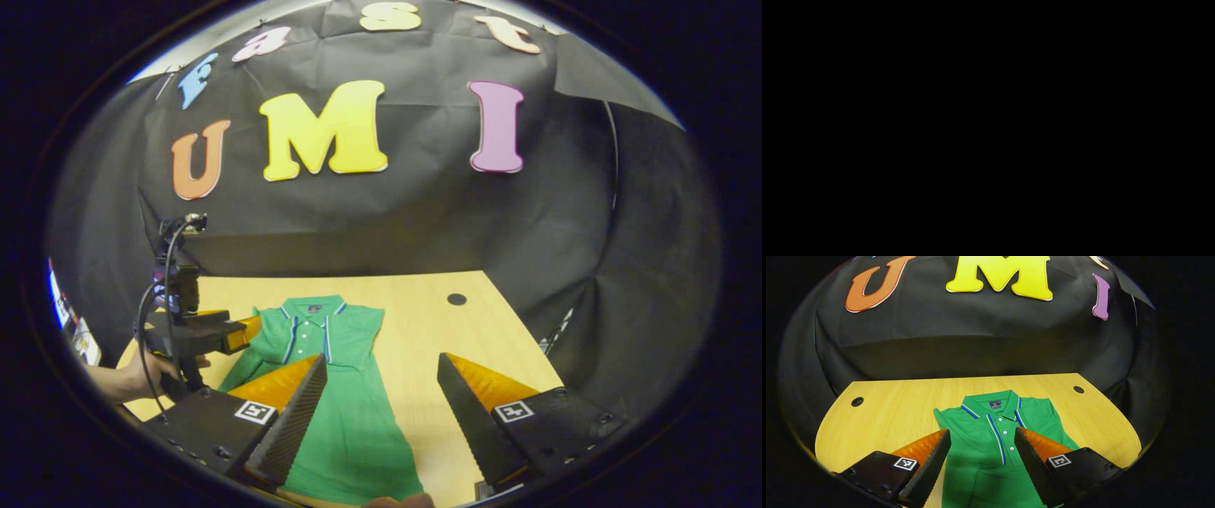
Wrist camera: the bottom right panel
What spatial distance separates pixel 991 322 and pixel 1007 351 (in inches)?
4.94

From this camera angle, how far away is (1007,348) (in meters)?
0.38

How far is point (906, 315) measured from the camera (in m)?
0.23

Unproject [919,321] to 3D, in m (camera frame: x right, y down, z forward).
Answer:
(-0.201, -0.198, 0.263)

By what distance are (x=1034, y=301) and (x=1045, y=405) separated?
14.66 inches

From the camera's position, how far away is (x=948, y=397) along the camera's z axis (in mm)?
336

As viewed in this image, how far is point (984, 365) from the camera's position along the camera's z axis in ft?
1.33

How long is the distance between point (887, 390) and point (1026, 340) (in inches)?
21.11

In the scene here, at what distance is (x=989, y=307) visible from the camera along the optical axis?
279mm

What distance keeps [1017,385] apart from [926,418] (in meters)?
0.30

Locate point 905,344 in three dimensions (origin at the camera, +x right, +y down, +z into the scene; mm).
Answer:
(-269, -139, 294)

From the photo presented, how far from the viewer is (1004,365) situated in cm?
42.4

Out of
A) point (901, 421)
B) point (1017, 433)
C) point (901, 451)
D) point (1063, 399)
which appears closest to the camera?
point (901, 451)

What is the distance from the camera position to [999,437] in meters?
0.23

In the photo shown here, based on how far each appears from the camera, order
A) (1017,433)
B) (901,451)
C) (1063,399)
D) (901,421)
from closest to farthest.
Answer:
(901,451) → (1017,433) → (901,421) → (1063,399)

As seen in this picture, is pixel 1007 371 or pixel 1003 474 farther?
pixel 1007 371

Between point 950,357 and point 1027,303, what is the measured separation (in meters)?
0.31

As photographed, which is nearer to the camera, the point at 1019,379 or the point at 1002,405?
the point at 1002,405

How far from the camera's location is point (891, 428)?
0.654ft

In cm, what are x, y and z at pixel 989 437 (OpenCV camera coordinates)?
(-0.2, 13.0, 22.4)

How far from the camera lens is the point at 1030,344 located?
0.38 meters

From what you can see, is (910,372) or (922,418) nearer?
(922,418)

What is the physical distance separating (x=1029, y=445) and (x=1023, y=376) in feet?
1.27
